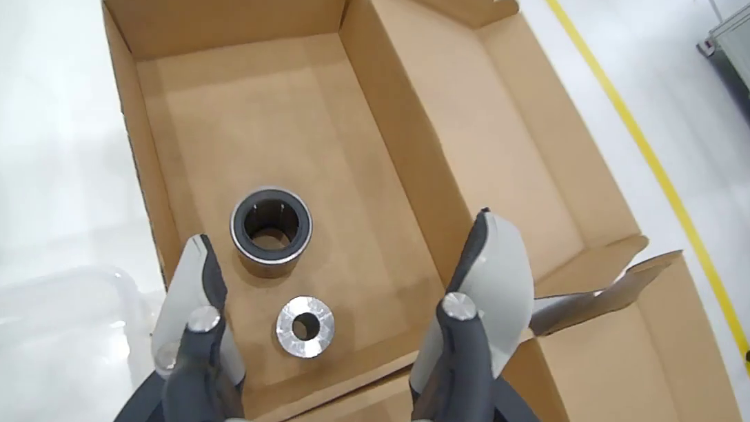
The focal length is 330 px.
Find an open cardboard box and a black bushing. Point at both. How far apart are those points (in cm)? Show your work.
Open cardboard box: pixel (225, 16), depth ≈ 28.3 cm
Black bushing: pixel (272, 229), depth ≈ 25.6 cm
Difference across the image ≈ 19.3 cm
Depth difference = 28.3 − 25.6 = 2.7 cm
Total distance = √(difference across the image² + depth difference²) = √(19.3² + 2.7²) = 19.5 cm
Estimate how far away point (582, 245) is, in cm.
35.4
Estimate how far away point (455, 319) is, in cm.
8.3
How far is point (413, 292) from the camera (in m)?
0.29
